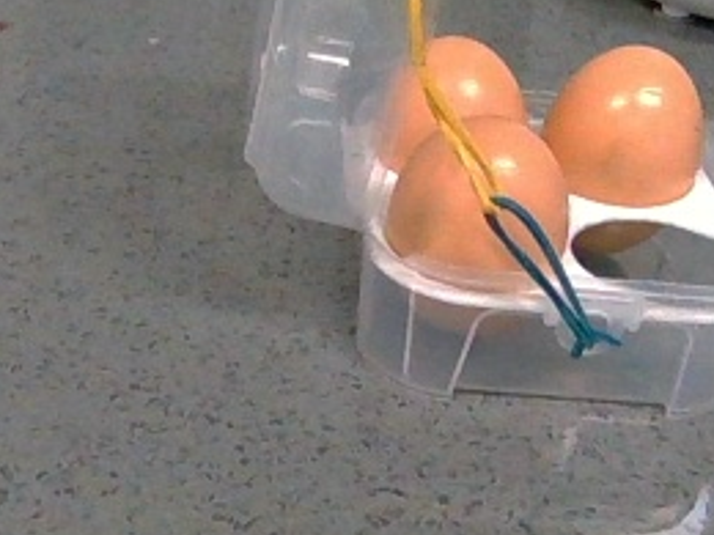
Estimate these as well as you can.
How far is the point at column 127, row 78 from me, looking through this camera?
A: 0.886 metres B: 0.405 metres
B
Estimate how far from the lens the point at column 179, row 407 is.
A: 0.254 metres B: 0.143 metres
A
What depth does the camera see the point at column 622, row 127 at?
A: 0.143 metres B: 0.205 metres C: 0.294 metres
C
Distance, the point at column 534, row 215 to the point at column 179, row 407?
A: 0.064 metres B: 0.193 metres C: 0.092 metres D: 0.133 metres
C
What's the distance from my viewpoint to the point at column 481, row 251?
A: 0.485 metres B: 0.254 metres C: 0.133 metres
B
